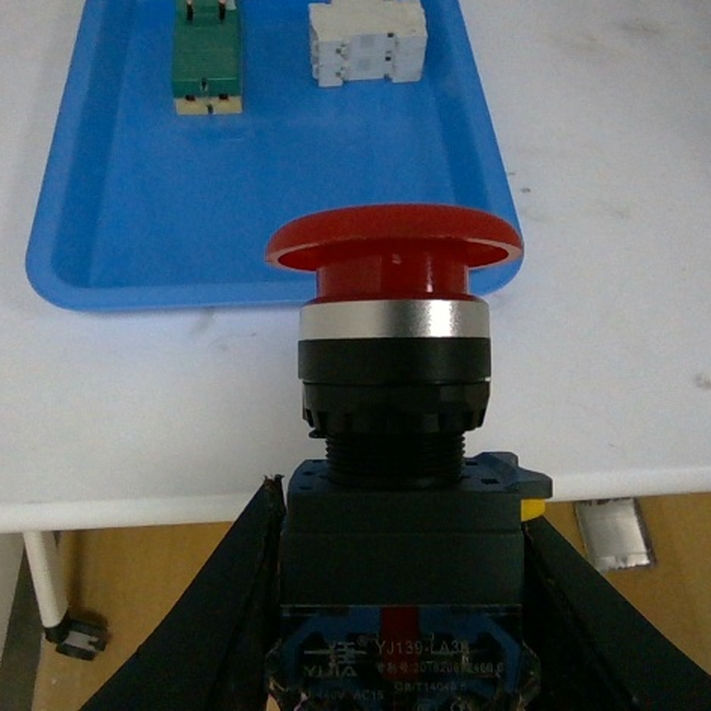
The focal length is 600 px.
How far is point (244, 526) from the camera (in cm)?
8.4
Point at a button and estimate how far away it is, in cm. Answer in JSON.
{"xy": [395, 366], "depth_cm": 7.8}
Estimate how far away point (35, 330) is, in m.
0.333
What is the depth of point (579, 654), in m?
0.069
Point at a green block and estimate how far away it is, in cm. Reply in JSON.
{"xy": [208, 50], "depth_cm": 39.9}
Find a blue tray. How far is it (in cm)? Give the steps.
Location: (118, 186)
Edges: (51, 149), (496, 149)
Size in pixels = 496 - 51 = 445 px
Real size ~ 26.3 cm
Depth = focal length * real size / size in pixels = 600 * 26.3 / 445 = 35.5 cm
